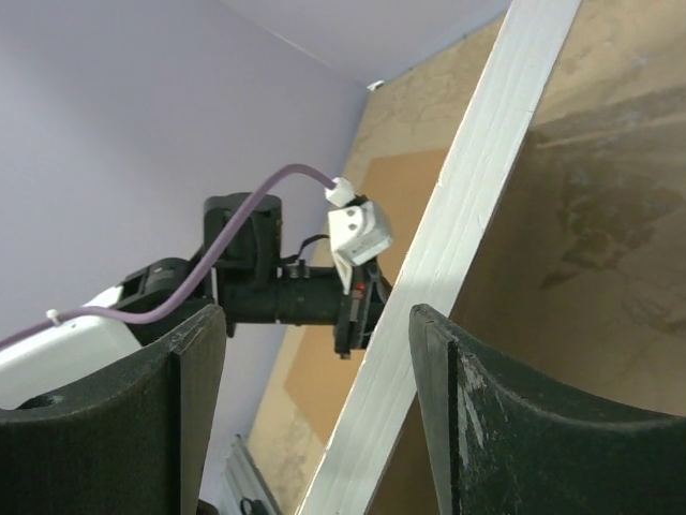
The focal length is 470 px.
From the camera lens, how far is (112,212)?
771mm

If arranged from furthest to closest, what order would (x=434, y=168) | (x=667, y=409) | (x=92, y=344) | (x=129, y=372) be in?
(x=434, y=168) → (x=92, y=344) → (x=667, y=409) → (x=129, y=372)

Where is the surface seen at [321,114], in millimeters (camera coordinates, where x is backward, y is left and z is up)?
(-915, 45, 280)

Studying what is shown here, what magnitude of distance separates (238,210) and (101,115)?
0.532 m

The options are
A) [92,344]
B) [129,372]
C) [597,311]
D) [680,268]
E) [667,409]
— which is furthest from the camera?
[92,344]

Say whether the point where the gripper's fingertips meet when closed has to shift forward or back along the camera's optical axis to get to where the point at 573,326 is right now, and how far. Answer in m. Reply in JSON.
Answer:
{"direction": "forward", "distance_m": 0.201}

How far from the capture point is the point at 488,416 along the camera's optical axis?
0.081 metres

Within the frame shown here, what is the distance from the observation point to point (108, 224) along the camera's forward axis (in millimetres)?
770

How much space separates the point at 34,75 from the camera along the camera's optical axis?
28.27 inches

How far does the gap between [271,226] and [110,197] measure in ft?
1.642

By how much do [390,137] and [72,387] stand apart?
71.8cm

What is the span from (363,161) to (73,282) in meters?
0.531

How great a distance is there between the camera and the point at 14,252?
28.12 inches

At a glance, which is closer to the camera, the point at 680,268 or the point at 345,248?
the point at 680,268

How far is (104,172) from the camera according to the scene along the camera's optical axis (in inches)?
30.08

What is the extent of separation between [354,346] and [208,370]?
1.080 ft

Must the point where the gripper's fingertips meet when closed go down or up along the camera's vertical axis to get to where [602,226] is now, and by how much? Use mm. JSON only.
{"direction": "up", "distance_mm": 41}

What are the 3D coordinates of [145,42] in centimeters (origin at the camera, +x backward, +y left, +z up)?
(-78.2, 33.9, 36.8)

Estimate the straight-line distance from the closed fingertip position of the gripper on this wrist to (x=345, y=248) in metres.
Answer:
0.236

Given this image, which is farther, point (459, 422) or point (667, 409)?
point (667, 409)

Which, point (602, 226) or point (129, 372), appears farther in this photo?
point (602, 226)

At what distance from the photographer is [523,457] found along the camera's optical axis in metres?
0.067

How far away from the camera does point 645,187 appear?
1.118 feet

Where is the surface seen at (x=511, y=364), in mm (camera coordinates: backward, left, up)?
(-96, -34, -22)

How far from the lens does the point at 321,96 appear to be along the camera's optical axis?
913mm

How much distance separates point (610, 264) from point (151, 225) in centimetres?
69.9

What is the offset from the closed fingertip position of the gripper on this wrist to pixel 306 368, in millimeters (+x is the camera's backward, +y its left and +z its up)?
(-587, 52, -159)
